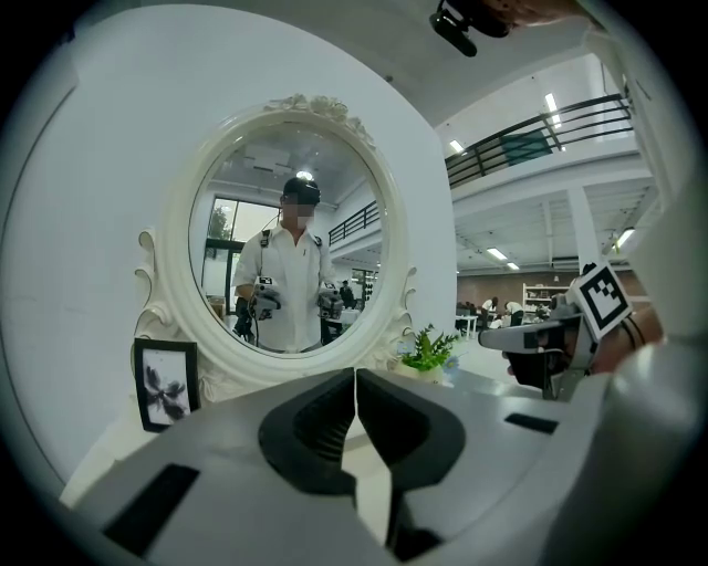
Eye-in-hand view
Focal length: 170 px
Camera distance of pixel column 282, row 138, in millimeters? 333 millimeters
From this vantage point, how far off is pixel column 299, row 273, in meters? 0.363 meters
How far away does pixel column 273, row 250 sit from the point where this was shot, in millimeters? 340 millimeters
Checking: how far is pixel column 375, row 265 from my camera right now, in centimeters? 44.9 centimeters
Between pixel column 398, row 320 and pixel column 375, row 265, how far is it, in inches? 6.6 inches
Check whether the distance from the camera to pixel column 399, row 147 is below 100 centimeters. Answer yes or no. yes
